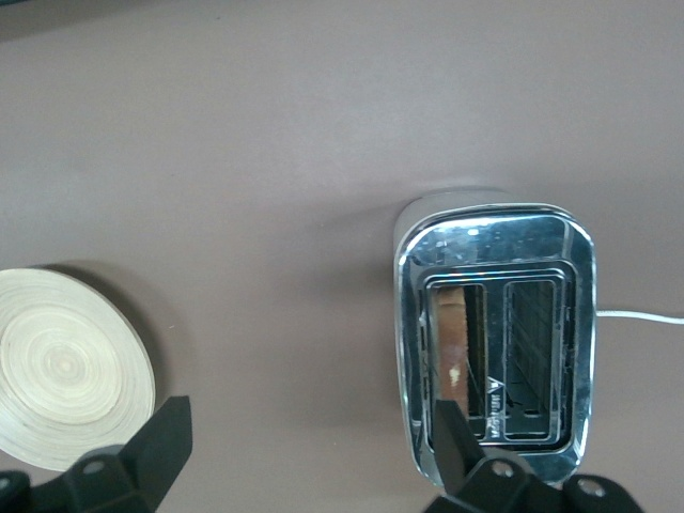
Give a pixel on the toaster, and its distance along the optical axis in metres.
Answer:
(495, 345), 0.331 metres

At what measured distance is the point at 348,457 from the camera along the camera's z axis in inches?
22.73

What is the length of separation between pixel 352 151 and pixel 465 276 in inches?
9.17

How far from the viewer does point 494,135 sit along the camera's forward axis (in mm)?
464

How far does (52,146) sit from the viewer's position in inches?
20.67

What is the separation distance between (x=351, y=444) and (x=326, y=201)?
336 millimetres

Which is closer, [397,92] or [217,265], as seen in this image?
[397,92]

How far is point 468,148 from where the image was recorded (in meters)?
0.47

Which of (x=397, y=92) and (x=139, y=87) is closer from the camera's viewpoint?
(x=397, y=92)

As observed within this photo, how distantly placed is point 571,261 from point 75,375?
63.9cm

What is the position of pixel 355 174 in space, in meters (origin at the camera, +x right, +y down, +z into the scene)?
(0.013, -0.099, 0.490)

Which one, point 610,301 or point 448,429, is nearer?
point 448,429

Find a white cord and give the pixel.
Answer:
(641,316)

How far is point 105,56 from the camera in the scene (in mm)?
492

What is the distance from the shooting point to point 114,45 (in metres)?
0.49

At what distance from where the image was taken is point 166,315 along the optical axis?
56.1 cm

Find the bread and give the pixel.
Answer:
[453, 348]

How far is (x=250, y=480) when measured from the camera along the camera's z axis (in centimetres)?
60.4

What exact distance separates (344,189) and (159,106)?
0.25 meters

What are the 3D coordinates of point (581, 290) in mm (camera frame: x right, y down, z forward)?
(180, 24, 312)
